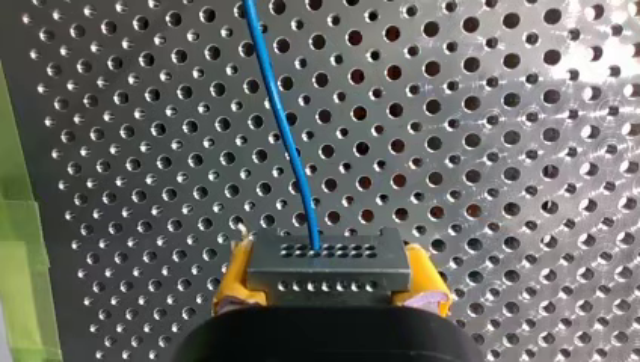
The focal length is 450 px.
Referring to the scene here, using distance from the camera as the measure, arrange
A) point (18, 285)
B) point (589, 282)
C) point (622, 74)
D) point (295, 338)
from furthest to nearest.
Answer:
point (18, 285), point (589, 282), point (622, 74), point (295, 338)

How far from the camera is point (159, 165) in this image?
279 millimetres

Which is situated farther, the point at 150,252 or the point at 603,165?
the point at 150,252

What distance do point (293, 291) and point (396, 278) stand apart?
0.026 meters

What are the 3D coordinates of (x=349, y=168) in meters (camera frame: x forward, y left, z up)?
(0.268, -0.016, 0.015)

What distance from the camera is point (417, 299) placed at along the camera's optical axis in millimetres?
113

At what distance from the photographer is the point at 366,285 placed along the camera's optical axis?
114 millimetres

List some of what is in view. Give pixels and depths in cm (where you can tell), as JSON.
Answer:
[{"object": "blue cable", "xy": [283, 128]}, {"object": "perforated table", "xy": [527, 113], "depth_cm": 24.3}, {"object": "connector", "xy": [328, 261], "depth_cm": 11.5}]

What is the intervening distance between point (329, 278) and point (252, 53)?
18.1 cm

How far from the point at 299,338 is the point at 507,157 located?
8.14 inches

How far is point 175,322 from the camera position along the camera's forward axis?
30.2 cm

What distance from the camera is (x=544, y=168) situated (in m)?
0.251

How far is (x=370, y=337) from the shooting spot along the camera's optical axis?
7.8cm

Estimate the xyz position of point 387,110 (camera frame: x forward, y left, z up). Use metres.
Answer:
(0.252, -0.036, 0.046)

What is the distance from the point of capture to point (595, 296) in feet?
0.855

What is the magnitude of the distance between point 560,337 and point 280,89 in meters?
0.219

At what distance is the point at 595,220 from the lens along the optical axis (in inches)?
9.88
